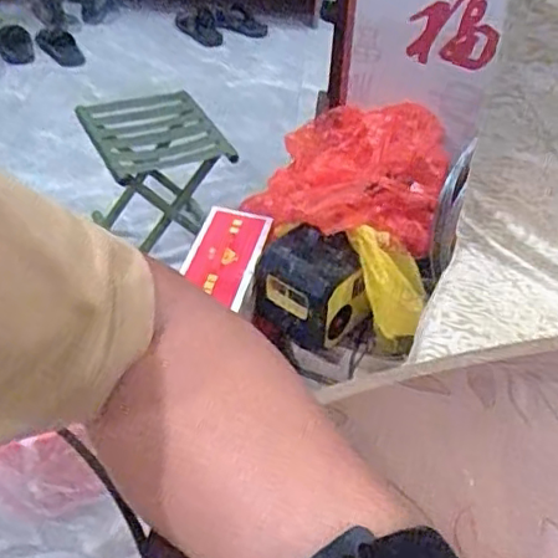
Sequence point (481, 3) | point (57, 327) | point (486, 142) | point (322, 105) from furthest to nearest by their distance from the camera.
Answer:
1. point (322, 105)
2. point (481, 3)
3. point (486, 142)
4. point (57, 327)

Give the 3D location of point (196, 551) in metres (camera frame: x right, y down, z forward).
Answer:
(-0.031, 0.104, 0.277)

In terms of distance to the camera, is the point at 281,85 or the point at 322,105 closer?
the point at 322,105

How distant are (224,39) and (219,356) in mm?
2587

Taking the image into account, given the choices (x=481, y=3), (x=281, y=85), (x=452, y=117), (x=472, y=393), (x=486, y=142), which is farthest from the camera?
(x=281, y=85)

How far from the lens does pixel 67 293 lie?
0.892 feet

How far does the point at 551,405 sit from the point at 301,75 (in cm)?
232.0

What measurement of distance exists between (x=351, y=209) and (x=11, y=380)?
39.53 inches

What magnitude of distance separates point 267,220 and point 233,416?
1101 mm

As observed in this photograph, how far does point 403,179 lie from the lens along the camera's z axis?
1246mm

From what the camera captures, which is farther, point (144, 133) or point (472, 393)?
point (144, 133)

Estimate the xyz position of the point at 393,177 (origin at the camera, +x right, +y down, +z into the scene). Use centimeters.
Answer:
(20.6, -18.4, 125.7)

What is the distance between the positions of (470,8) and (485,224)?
0.467 metres

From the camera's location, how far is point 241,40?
263.8cm

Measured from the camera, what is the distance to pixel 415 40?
133.1 cm

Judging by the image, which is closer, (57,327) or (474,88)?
(57,327)

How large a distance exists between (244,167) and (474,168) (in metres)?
1.212

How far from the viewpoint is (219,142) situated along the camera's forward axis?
5.061 ft

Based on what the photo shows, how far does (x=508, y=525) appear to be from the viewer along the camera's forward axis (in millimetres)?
313

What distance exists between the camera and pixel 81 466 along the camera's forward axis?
97.6cm

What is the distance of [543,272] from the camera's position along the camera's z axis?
3.261 feet

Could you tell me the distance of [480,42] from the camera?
4.197ft

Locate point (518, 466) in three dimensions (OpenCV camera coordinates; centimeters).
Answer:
(11.6, 9.1, 33.5)
